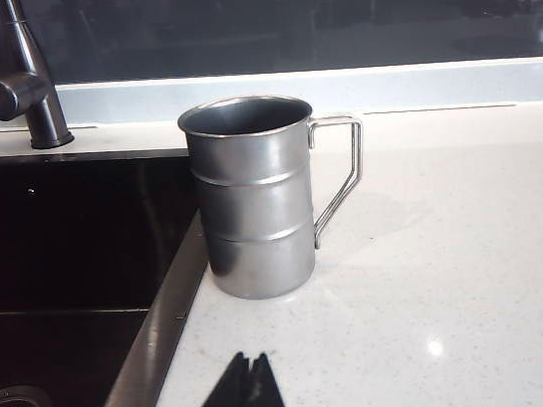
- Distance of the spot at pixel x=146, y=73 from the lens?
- 0.601 metres
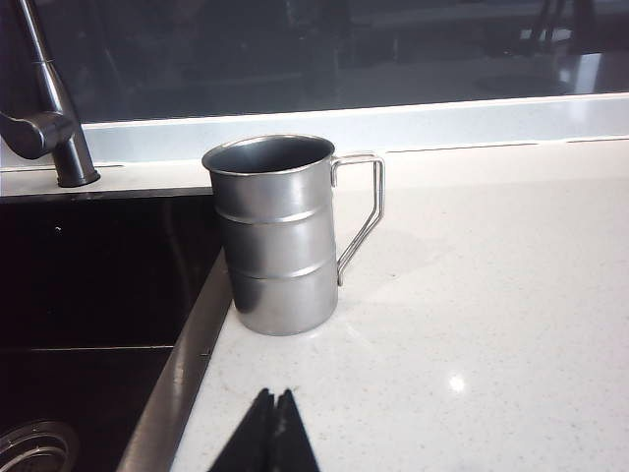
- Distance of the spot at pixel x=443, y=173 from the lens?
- 0.505 metres
